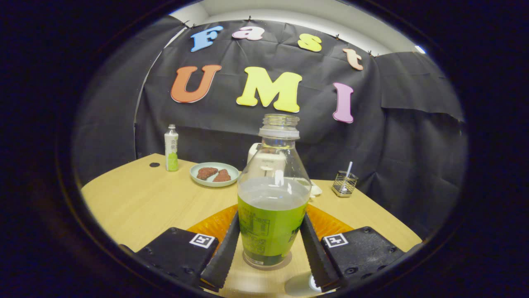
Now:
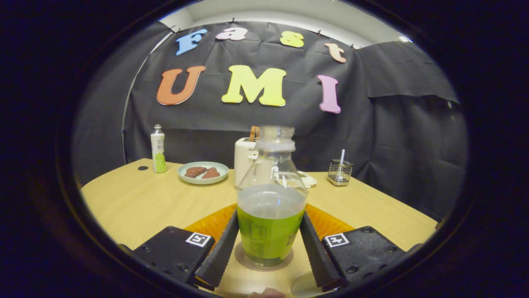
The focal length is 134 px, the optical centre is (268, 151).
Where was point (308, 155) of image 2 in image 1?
[317, 162]
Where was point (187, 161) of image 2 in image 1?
[199, 161]
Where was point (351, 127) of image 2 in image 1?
[362, 137]
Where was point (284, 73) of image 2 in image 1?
[300, 78]
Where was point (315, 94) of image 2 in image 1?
[329, 102]
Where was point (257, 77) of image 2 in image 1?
[272, 80]
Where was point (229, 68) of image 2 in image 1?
[245, 69]
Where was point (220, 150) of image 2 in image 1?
[233, 153]
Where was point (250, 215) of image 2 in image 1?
moved
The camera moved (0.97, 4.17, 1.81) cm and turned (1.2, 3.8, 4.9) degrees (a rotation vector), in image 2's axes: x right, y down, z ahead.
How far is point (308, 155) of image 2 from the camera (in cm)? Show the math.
Match in image 1: (317, 162)
Lens distortion: small
Without the rotation = (317, 162) rotated by (-1.2, -3.8, -4.9) degrees = (308, 161)
Disparity in y = 161 − 155 = 6 px, too small to triangulate
Depth by eye ≈ 71.2 cm
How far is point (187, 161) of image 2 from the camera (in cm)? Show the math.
Match in image 1: (199, 161)
Lens distortion: too large to triangulate
Depth by eye ≈ 61.0 cm
